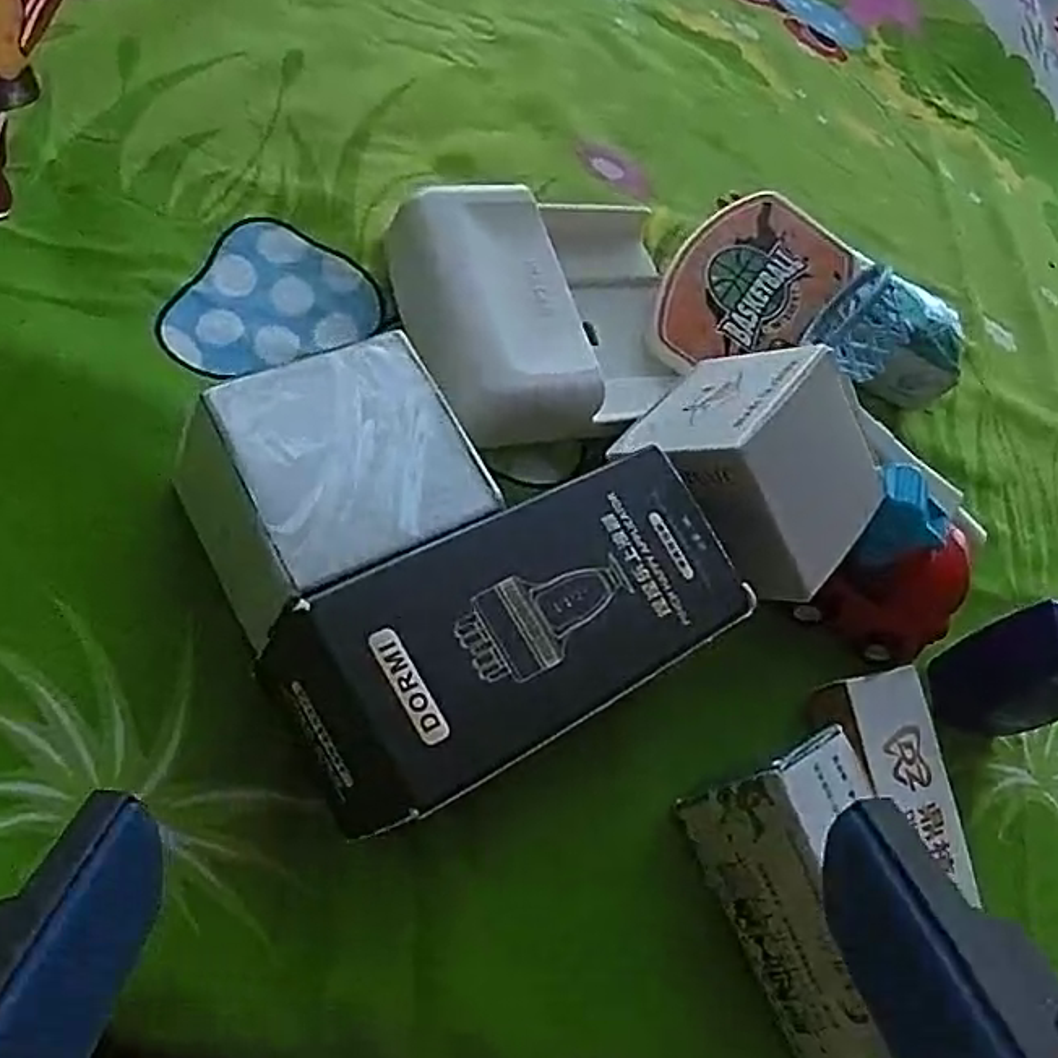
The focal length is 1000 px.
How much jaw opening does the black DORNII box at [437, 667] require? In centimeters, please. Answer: About 4 cm.
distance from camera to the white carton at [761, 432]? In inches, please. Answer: About 8 in.
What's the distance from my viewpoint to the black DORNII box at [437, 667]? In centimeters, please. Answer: Approximately 16 cm.
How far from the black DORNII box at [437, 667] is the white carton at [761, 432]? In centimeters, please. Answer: That's roughly 8 cm.
